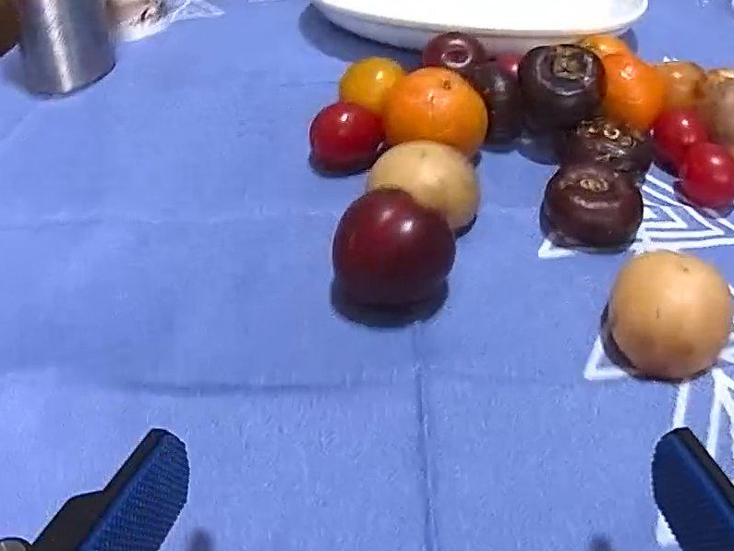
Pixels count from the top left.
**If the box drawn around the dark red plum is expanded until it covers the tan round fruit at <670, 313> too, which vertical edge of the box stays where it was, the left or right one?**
left

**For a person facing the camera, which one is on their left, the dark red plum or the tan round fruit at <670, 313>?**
the tan round fruit

